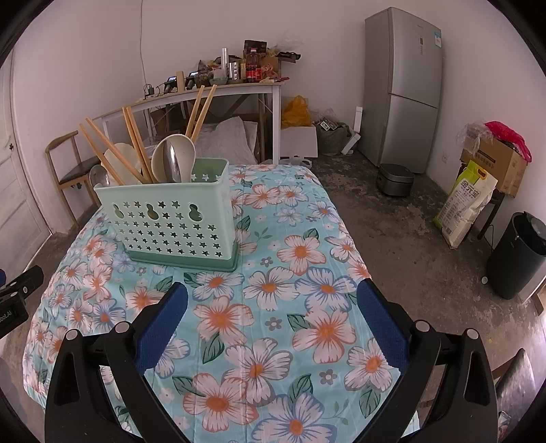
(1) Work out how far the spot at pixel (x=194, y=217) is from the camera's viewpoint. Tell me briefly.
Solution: Measured from the camera, the spot at pixel (x=194, y=217) is 22.6 centimetres away.
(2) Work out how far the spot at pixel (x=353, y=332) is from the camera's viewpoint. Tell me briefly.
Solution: Measured from the camera, the spot at pixel (x=353, y=332) is 20.3 centimetres away.
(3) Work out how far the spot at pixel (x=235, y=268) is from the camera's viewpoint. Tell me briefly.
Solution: Measured from the camera, the spot at pixel (x=235, y=268) is 28.6 centimetres away.
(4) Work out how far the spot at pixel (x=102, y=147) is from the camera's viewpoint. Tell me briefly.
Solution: Measured from the camera, the spot at pixel (x=102, y=147) is 137.6 centimetres away.
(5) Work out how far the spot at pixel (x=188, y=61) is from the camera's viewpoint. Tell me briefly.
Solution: Measured from the camera, the spot at pixel (x=188, y=61) is 162.0 centimetres away.
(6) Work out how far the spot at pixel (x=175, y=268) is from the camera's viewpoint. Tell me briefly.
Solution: Measured from the camera, the spot at pixel (x=175, y=268) is 27.9 centimetres away.
